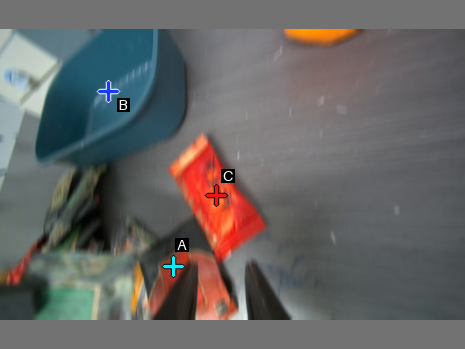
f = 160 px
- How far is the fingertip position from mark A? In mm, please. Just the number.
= 83
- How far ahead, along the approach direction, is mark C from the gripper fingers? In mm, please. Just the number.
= 66
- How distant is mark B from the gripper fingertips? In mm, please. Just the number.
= 354
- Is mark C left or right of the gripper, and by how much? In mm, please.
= 9 to the left
